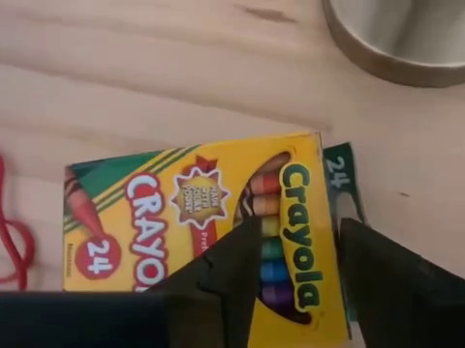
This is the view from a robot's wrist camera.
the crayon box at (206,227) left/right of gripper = Left
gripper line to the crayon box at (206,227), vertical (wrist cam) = 2 millimetres up
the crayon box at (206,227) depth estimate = 106 millimetres
